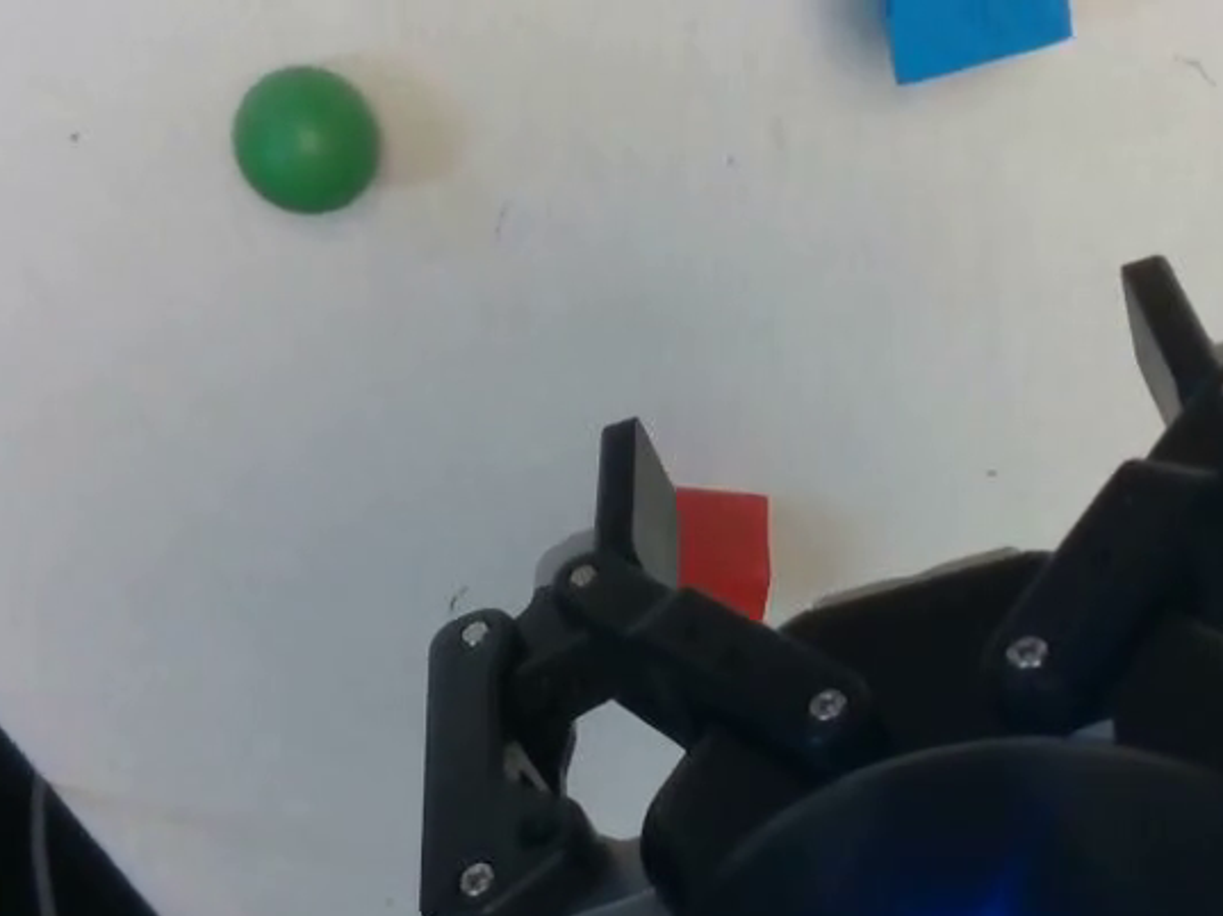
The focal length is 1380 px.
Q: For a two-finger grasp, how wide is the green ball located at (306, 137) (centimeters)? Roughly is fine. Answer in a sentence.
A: Edge to edge, the green ball located at (306, 137) spans 4 cm.
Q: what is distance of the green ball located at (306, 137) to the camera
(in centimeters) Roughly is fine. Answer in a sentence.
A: The green ball located at (306, 137) lies at roughly 41 cm from the camera.
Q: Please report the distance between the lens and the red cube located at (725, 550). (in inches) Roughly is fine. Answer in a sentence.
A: The camera sees the red cube located at (725, 550) at a depth of 20 in.
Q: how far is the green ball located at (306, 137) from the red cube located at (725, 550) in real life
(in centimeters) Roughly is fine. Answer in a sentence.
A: The estimated distance from the green ball located at (306, 137) to the red cube located at (725, 550) is 20 cm.
